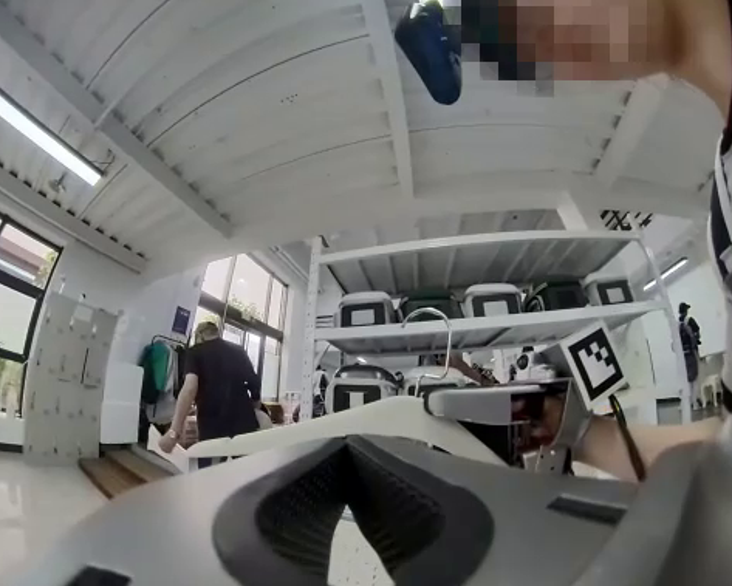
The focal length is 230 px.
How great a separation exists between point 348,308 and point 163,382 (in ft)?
9.248

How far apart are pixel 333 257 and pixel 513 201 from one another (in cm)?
165.9

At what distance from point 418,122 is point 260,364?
4713 mm

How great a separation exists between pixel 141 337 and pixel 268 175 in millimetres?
2678

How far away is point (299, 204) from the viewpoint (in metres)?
2.133

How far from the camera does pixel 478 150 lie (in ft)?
5.518

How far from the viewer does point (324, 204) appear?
2.105 meters

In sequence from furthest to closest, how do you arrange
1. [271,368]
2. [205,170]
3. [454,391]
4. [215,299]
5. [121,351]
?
[271,368] → [215,299] → [121,351] → [205,170] → [454,391]

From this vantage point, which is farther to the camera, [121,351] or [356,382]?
[121,351]

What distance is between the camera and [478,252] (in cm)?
122.2

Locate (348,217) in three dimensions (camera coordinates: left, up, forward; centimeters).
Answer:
(14.0, 67.0, 202.9)

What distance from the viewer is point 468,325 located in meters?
0.967

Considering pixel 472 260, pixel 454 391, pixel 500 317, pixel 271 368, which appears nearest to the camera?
pixel 454 391

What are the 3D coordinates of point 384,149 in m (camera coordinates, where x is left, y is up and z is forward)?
(-0.159, 1.095, 1.673)

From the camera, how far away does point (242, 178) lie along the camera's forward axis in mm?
1753

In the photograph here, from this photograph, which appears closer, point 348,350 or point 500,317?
point 500,317

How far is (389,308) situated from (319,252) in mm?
473

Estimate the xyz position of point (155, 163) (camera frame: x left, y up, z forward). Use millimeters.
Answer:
(1602, 1103, 1317)

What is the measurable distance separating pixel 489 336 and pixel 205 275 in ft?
13.794

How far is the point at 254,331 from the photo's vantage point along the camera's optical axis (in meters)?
4.577

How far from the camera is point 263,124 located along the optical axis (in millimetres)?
1371

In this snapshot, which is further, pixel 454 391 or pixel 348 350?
pixel 348 350

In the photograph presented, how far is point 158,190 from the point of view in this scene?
1.633 m
